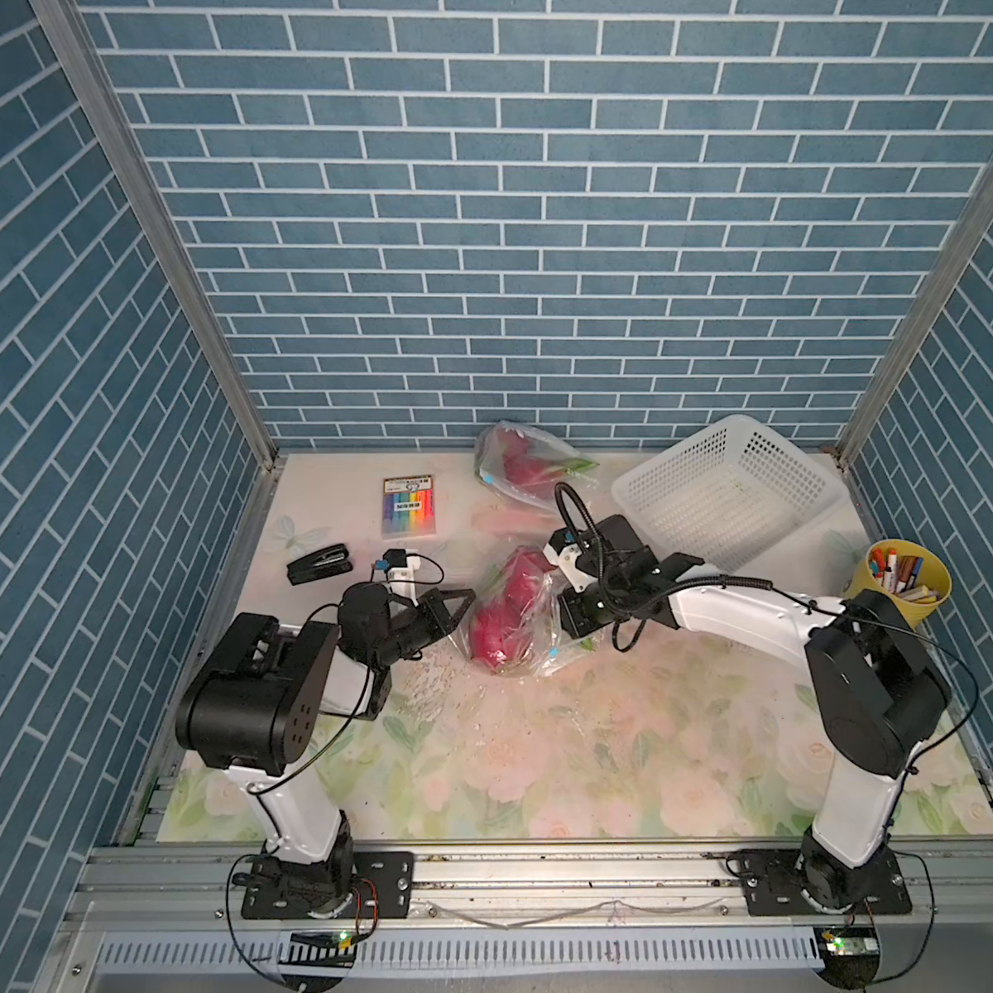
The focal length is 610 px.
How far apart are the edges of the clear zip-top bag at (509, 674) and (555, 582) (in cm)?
15.5
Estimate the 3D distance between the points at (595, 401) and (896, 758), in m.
0.816
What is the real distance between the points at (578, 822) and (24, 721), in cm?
65.9
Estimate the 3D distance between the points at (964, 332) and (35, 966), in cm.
149.3
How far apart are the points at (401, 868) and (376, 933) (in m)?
0.070
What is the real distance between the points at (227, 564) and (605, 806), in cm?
78.0
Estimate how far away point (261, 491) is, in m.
1.224
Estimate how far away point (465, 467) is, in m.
1.184
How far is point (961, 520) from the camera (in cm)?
94.8
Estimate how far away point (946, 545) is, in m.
0.983
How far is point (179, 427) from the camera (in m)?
0.979
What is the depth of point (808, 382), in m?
1.147
